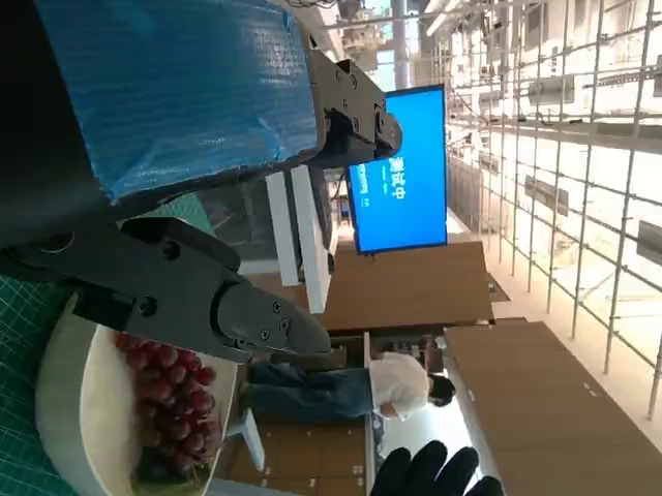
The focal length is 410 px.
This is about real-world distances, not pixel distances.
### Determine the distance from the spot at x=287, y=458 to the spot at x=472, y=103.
4.33 meters

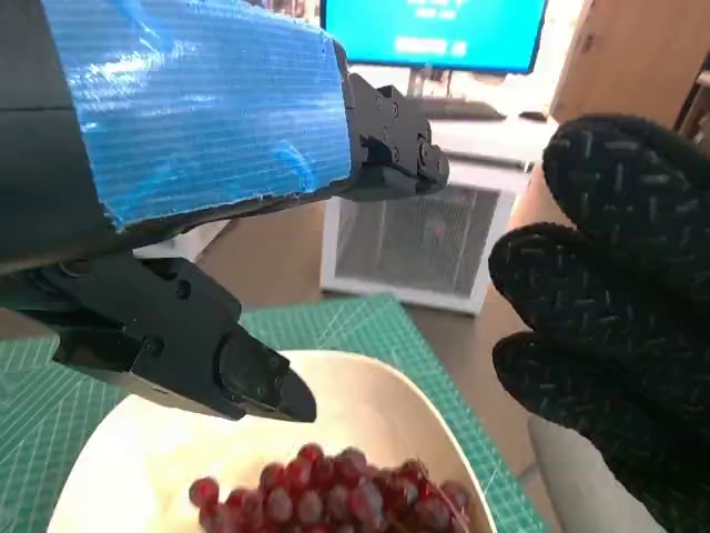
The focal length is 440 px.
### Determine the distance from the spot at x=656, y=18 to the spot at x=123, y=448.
3.48 meters

